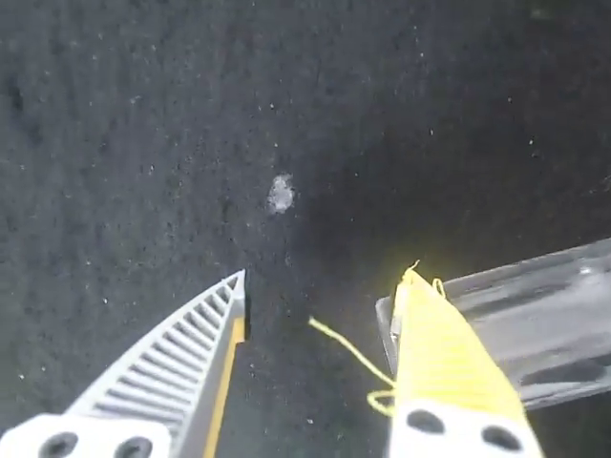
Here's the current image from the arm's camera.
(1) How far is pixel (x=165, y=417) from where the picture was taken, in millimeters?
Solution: 78 mm.
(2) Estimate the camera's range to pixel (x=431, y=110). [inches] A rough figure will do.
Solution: 6 in.
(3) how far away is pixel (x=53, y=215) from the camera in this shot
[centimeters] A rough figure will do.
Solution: 15 cm.
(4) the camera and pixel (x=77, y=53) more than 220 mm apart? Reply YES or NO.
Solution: NO.
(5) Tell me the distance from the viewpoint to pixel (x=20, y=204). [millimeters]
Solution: 155 mm.
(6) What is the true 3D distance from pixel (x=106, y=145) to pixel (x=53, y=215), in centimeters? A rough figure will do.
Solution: 3 cm.
